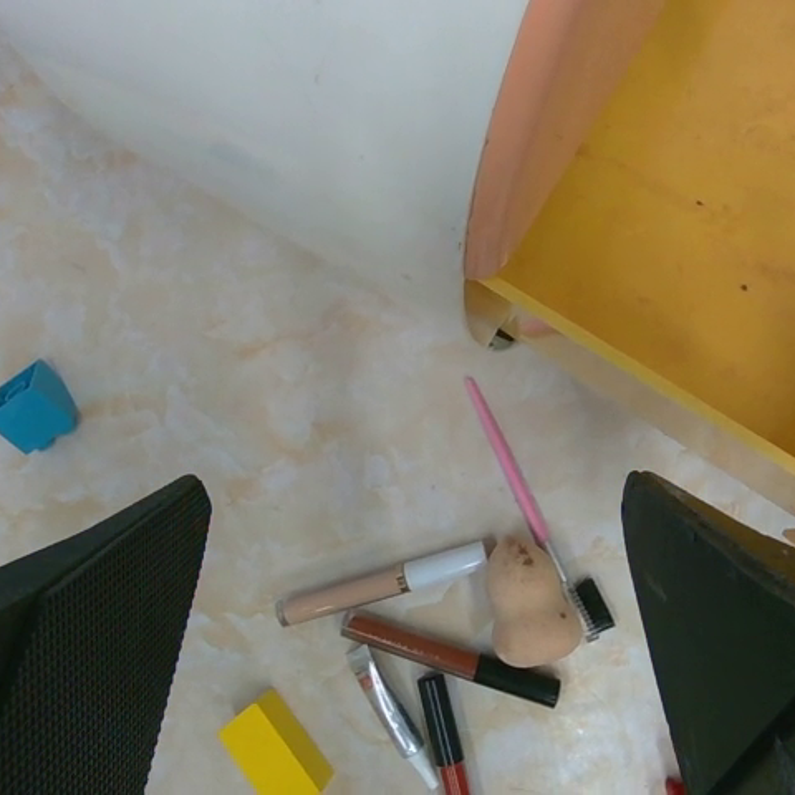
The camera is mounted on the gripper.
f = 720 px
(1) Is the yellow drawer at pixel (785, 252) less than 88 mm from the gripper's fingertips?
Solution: nope
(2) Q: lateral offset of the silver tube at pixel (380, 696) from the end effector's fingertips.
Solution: left 16 mm
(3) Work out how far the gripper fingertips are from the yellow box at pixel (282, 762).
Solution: roughly 233 mm
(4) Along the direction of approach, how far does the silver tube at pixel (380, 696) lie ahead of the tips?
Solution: roughly 26 mm
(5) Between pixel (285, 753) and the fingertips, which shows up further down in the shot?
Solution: pixel (285, 753)
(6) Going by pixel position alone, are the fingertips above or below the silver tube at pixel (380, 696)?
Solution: above
